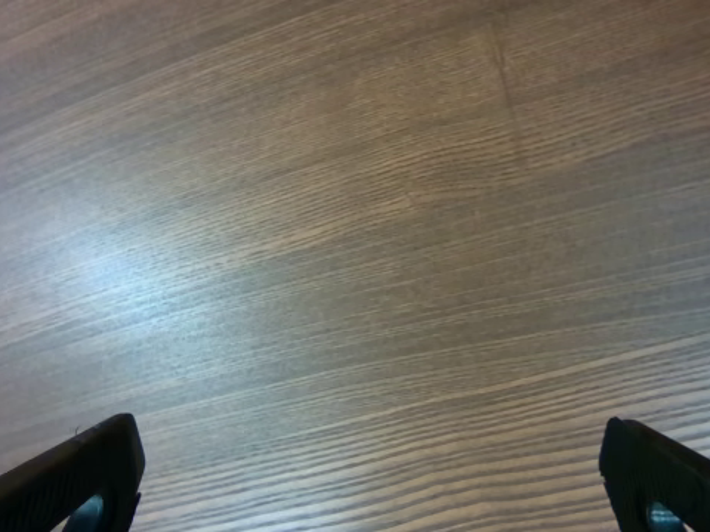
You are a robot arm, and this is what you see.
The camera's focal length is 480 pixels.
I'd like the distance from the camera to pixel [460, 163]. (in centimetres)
roughly 30.2 cm

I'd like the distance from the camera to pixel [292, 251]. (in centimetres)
roughly 32.6 cm

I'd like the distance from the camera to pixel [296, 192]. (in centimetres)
roughly 32.5 cm

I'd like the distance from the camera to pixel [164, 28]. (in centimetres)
roughly 34.4 cm

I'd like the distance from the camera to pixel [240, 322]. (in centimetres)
roughly 33.5 cm

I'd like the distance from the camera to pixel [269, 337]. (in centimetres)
roughly 33.0 cm

